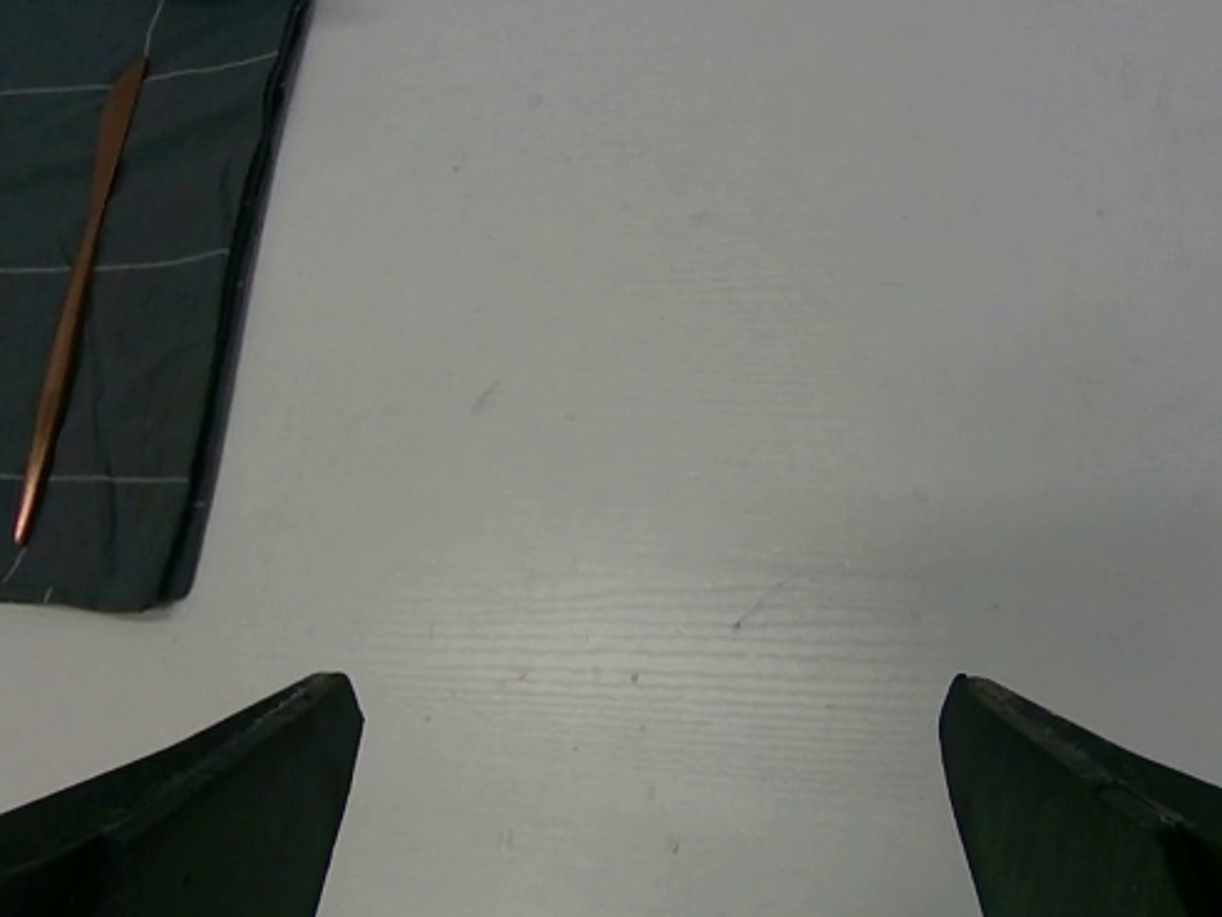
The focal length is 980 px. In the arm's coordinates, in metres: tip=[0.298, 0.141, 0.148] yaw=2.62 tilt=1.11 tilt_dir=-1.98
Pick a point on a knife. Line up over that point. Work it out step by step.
Knife: at (75, 309)
Going straight down, the gripper lands at: (762, 745)
Gap right in the image ≈ -0.263 m
Gap up in the image ≈ 0.172 m
Image right, in the arm's axes = (cos(yaw), sin(yaw)) = (cos(2.62), sin(2.62)) = (-0.867, 0.498)
Image up, in the arm's axes = (-sin(yaw), cos(yaw)) = (-0.498, -0.867)
Move = gap right × image right + gap up × image up = -0.263 × (-0.867, 0.498) + 0.172 × (-0.498, -0.867) = (0.142, -0.280) m
New position = tip + move = (0.298, 0.141) + (0.142, -0.280) = (0.440, -0.139) m
Length of the move = √(0.142² + (-0.280)²) = 0.314 m
Lined up before the move (within 0.02 m)? 0.314 ≥ 0.02, so no
